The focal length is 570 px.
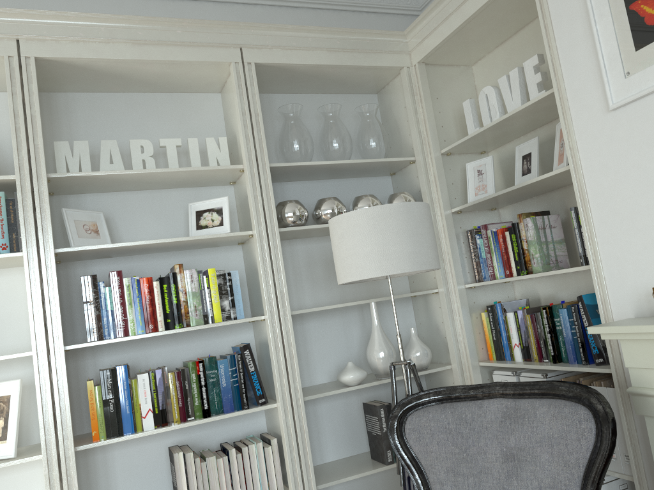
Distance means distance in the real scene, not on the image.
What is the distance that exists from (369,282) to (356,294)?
107 millimetres

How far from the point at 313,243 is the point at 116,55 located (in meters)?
1.36

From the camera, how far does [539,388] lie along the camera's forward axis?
193 centimetres

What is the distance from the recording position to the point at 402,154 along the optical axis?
3282 millimetres

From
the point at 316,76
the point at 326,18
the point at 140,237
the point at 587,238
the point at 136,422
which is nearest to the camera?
the point at 587,238

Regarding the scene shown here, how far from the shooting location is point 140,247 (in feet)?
8.51

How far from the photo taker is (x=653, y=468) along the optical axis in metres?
2.01

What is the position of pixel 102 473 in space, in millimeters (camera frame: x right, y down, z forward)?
(-1031, 1052, 2602)

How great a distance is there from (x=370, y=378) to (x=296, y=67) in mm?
1665

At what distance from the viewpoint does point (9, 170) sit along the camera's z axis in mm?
2658

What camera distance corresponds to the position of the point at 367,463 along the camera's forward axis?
9.42 feet

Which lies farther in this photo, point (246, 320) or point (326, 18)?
point (326, 18)

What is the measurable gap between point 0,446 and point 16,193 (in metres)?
1.02

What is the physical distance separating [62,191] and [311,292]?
135 cm

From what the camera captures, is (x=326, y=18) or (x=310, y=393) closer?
(x=310, y=393)

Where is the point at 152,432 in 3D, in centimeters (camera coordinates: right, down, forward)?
(-74, 80, 240)

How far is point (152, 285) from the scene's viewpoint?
254 centimetres

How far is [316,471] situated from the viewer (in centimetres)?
286

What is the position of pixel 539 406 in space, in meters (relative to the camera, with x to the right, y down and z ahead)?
(0.71, 0.54, 1.89)

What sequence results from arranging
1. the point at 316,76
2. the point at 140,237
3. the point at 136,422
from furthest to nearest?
the point at 316,76, the point at 140,237, the point at 136,422

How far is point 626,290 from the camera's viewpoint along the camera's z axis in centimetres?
204

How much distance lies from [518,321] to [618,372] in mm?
663

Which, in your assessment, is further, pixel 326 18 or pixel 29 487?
pixel 326 18
